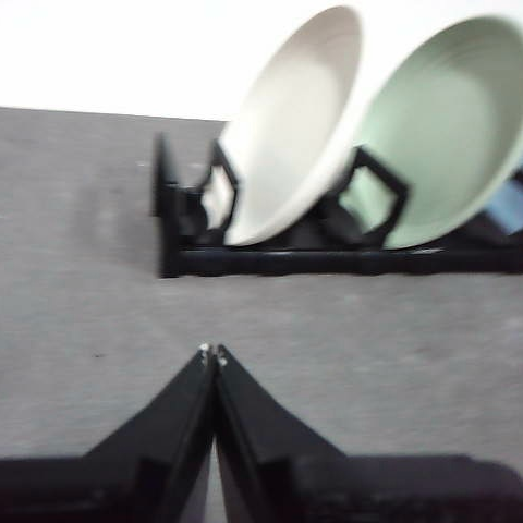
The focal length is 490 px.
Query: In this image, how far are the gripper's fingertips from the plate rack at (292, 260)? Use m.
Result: 0.276 m.
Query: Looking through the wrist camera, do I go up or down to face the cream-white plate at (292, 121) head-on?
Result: Up.
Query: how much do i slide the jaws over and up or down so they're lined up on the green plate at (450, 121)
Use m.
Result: Right by 0.201 m / up by 0.036 m.
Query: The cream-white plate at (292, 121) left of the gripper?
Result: No.
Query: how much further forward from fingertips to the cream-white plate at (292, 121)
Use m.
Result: 0.314 m.
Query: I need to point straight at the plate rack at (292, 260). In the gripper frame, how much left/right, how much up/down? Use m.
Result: Right by 0.064 m / down by 0.067 m.
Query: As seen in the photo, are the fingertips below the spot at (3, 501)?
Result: No.
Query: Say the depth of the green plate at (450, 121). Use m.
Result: 0.421 m.
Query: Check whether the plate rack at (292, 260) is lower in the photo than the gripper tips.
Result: No.
